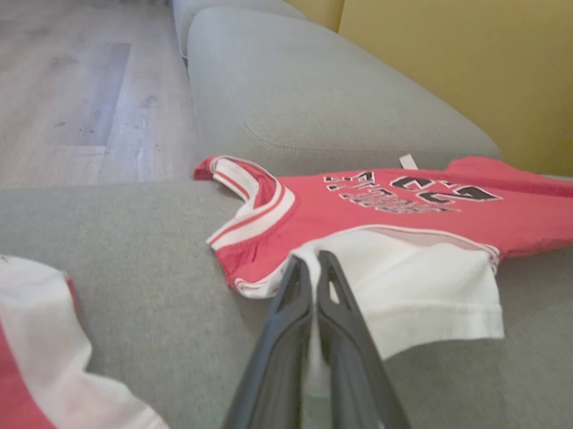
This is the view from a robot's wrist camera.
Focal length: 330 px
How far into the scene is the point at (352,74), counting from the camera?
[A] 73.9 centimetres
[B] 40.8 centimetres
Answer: [A] 73.9 centimetres
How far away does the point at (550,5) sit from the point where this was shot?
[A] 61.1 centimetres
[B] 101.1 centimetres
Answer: [A] 61.1 centimetres
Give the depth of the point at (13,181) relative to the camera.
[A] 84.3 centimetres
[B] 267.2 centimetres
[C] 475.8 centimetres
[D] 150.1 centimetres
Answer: [A] 84.3 centimetres
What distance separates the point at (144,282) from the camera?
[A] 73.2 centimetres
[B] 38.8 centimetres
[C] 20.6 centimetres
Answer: [C] 20.6 centimetres
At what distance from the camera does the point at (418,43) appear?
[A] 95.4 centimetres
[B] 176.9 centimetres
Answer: [A] 95.4 centimetres
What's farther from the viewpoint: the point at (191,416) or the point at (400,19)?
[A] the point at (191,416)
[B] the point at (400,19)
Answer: [B] the point at (400,19)
